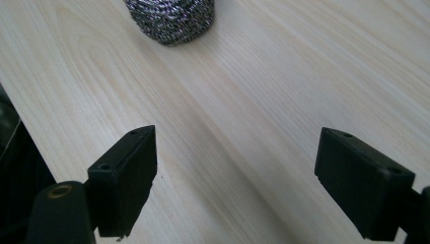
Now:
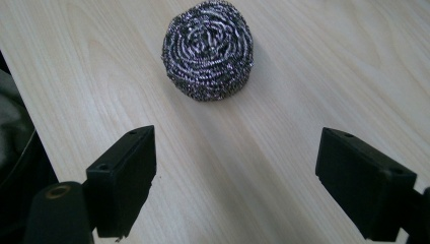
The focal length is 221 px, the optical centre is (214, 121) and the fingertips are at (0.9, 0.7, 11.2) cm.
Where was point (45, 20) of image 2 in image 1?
out of view
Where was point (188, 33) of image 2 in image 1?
out of view
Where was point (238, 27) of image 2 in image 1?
out of view
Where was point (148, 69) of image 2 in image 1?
[117, 26]
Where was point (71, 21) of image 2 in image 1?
out of view
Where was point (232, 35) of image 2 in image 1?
out of view
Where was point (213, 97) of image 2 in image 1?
[179, 34]
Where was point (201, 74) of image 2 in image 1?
[160, 3]
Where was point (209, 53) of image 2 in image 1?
out of view
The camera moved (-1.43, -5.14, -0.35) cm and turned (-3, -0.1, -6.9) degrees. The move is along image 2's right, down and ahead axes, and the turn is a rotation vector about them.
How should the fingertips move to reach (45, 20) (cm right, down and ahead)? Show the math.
Match in image 1: out of view, so can't triangulate
Estimated depth: about 18.7 cm
Right of the camera: about -14.5 cm
Down from the camera: about -8.6 cm
Offset = (right, down, depth) - fingertips = (-14.5, -8.6, 18.7) - (0.9, 0.7, 11.2) = (-15.4, -9.3, 7.5) cm
Would the fingertips close on that exact spot? no
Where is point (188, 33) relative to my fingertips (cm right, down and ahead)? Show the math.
Match in image 1: out of view, so can't triangulate
Estimated depth: about 13.1 cm
Right of the camera = (x - centre x) * depth / focal length = (188 - 214) * 13.1 / 221 = -1.5 cm
Down from the camera = (y - centre y) * depth / focal length = (33 - 121) * 13.1 / 221 = -5.2 cm
Offset = (right, down, depth) - fingertips = (-1.5, -5.2, 13.1) - (0.9, 0.7, 11.2) = (-2.4, -5.9, 1.9) cm
Would the fingertips close on that exact spot? no
